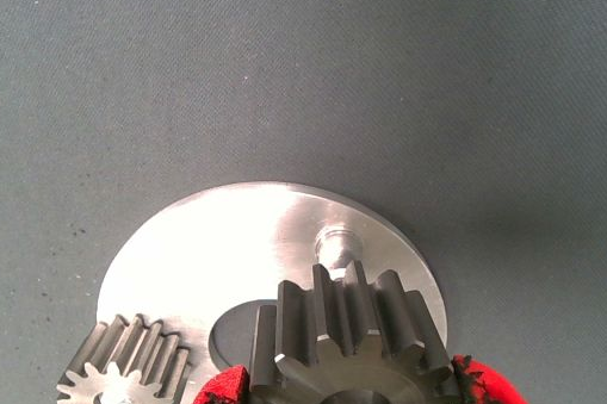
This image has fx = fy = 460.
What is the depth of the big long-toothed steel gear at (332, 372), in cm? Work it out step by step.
Real size ≈ 3.7 cm
Edge pixels: (252, 372), (451, 372)
Size in the image = 451 - 252 = 199 px
Distance from the camera = focal length × real size / size in the image = 460 × 3.7 / 199 = 8.6 cm
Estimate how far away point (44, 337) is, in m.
0.18
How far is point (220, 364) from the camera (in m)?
0.19
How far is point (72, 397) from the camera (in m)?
0.16
